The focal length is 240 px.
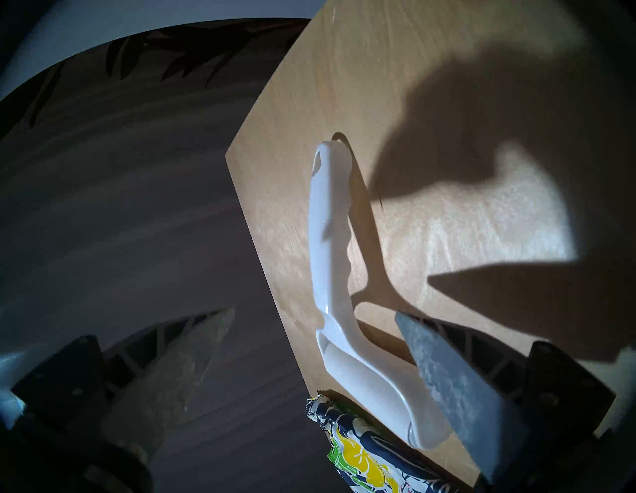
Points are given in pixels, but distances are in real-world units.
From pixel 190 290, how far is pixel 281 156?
988 mm

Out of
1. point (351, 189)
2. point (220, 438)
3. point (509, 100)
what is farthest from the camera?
point (220, 438)

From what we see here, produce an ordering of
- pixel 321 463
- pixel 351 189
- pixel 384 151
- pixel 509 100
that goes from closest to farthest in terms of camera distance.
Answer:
pixel 509 100, pixel 384 151, pixel 351 189, pixel 321 463

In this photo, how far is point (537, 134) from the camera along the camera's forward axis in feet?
0.204

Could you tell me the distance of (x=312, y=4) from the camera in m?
0.387

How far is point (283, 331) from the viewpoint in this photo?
1.267 meters

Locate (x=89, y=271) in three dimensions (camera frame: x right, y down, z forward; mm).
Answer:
(-900, 110, 828)

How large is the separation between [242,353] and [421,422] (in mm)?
1226

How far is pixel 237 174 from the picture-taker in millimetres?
420

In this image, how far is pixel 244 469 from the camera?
126.0 cm

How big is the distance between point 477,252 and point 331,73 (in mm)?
125

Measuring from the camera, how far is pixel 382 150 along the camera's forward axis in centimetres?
12.4

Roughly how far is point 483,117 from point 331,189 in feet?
0.270

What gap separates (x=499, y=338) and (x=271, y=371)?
1.369 m

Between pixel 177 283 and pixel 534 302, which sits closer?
pixel 534 302

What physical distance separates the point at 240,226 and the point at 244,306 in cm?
38.5

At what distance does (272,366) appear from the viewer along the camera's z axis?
1.264m

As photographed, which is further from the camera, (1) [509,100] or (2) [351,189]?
(2) [351,189]

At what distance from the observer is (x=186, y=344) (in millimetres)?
76

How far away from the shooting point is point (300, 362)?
561mm

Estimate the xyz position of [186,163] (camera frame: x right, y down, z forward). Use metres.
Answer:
(-0.519, -0.329, 0.938)

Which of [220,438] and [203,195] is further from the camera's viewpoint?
[220,438]

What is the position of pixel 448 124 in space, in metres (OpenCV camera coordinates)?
(0.053, -0.047, 0.089)
